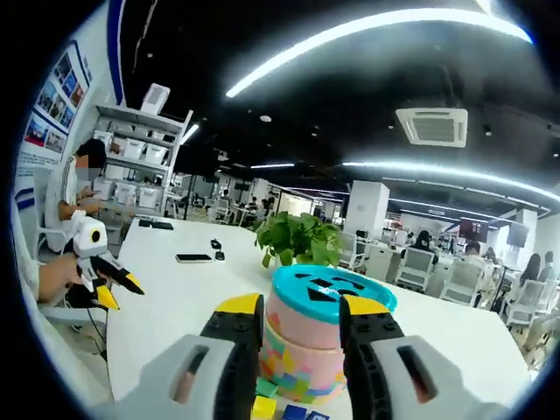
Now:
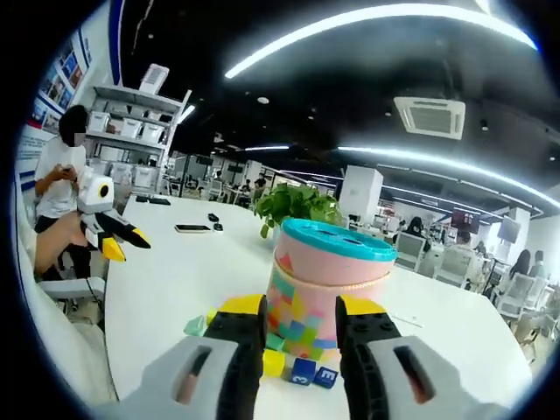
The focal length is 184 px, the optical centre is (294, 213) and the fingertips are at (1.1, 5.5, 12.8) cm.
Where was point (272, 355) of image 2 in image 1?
[264, 402]
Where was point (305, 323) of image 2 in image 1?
[297, 376]
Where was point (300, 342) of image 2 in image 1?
[293, 390]
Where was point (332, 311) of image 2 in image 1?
[322, 368]
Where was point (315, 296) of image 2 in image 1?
[305, 356]
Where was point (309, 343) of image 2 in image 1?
[301, 391]
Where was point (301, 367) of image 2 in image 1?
[291, 412]
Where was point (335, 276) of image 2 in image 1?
[326, 341]
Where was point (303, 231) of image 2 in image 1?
[291, 292]
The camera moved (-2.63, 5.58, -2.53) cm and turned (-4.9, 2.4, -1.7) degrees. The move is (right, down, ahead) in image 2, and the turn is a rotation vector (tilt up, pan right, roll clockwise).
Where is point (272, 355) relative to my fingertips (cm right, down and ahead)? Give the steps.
In image 1: (264, 402)
Lens distortion: too large to triangulate
Estimated depth ≈ 19.4 cm
Right of the camera ≈ -3.0 cm
Down from the camera ≈ 19.3 cm
Offset = (right, down, depth) − fingertips = (-3.0, 19.3, 19.4) − (1.1, 5.5, 12.8) = (-4.1, 13.8, 6.6) cm
Is that point where the fingertips would close? no
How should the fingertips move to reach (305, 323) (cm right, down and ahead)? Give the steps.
In image 1: (297, 376)
Lens distortion: too large to triangulate
Estimated depth ≈ 22.2 cm
Right of the camera ≈ 1.5 cm
Down from the camera ≈ 15.2 cm
Offset = (right, down, depth) − fingertips = (1.5, 15.2, 22.2) − (1.1, 5.5, 12.8) = (0.4, 9.7, 9.4) cm
Is that point where the fingertips would close? no
